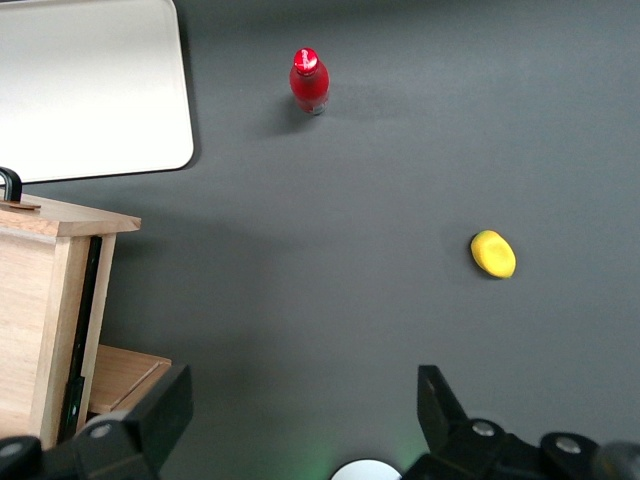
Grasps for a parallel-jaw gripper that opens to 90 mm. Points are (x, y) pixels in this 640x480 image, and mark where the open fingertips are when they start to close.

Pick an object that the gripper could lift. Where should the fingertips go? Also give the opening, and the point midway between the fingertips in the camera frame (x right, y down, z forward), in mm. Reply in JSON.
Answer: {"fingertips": [[278, 69], [338, 68]], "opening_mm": 71, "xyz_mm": [-19, -203, 454]}

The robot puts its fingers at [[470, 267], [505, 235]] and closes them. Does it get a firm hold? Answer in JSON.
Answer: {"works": true}

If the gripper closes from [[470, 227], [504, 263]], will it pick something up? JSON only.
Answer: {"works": false, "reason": "finger_hits_object"}

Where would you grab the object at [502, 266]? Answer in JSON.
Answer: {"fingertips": [[470, 266], [505, 237]]}

